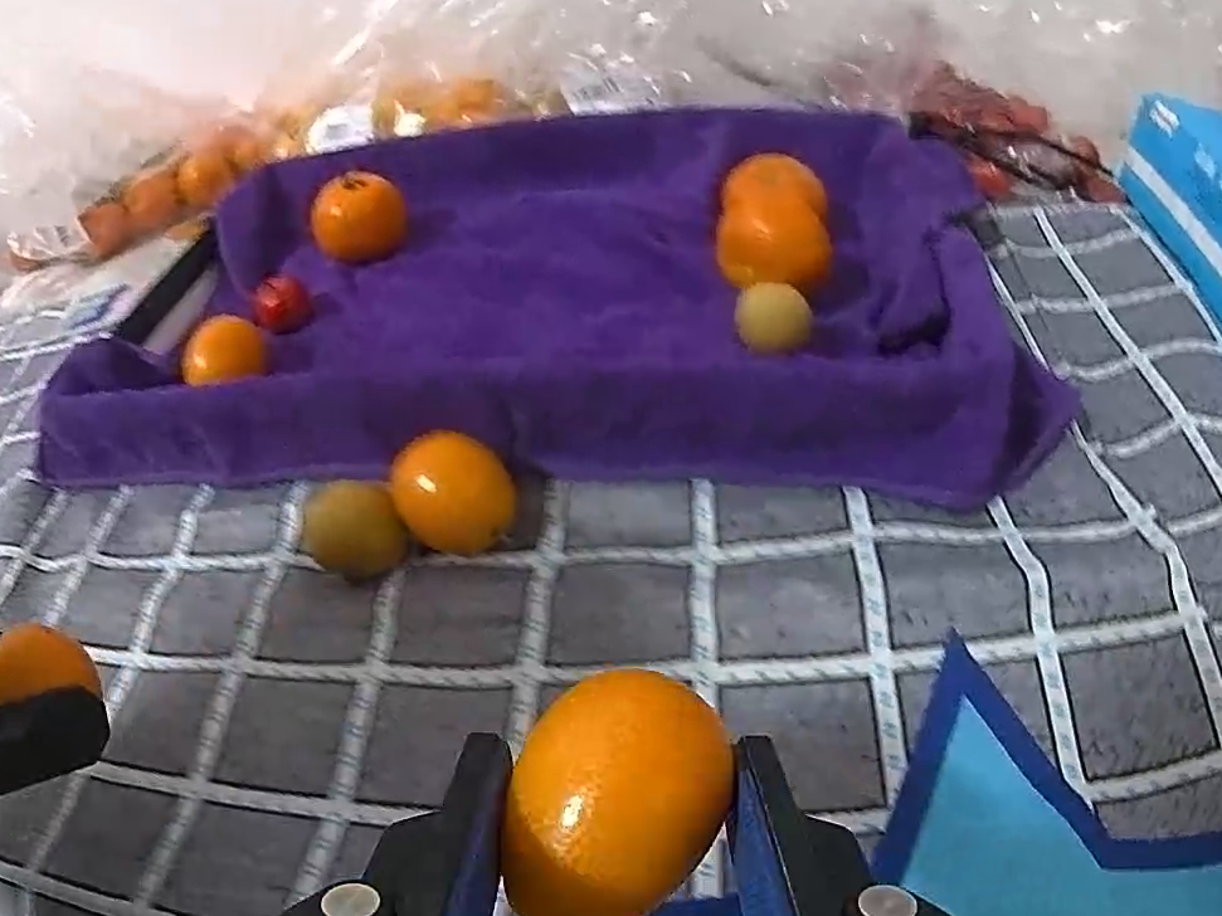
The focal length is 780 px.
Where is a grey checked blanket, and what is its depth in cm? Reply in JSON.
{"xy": [1216, 586], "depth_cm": 16.6}
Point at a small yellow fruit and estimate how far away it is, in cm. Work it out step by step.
Pixel: (775, 320)
Opposite edges: (735, 318), (812, 318)
Apparent size = 812 − 735 = 77 px
Physical size ≈ 2.4 cm
Distance from the camera = focal length × physical size / apparent size = 780 × 2.4 / 77 = 24.3 cm
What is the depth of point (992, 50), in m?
0.34
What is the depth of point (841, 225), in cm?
29.3
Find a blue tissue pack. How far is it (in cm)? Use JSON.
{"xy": [1202, 189], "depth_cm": 22.4}
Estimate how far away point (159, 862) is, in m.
0.15
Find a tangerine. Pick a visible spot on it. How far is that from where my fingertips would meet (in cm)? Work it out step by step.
Where the fingertips would meet: at (625, 775), depth ≈ 12.9 cm
Tangerine: at (621, 785), depth ≈ 10.0 cm
Ahead = object depth − fingertip depth = 10.0 − 12.9 = -2.9 cm
Right of the fingertips ≈ -0.1 cm
Down from the fingertips ≈ -0.7 cm
Total distance = √(ahead² + right² + down²) = √((-2.9)² + (-0.1)² + (-0.7)²) = 3.0 cm
